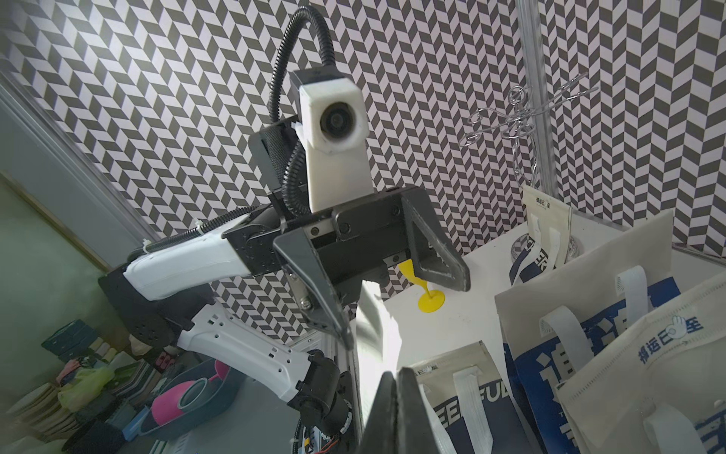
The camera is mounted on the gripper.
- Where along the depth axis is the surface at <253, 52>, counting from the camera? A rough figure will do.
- 20 in.
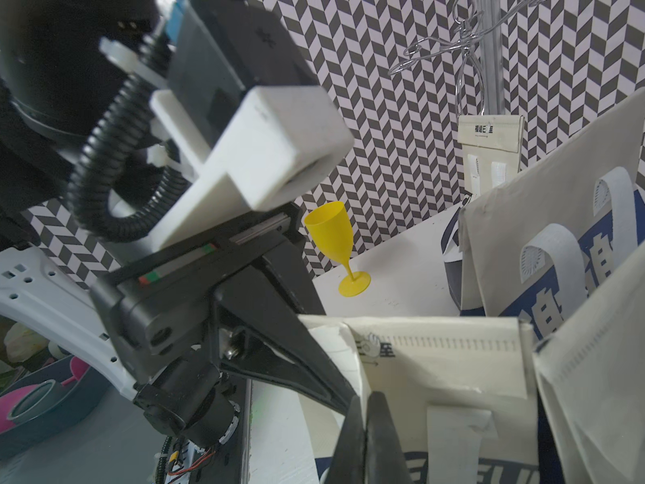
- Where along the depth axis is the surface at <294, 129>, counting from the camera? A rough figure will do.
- 3 in.
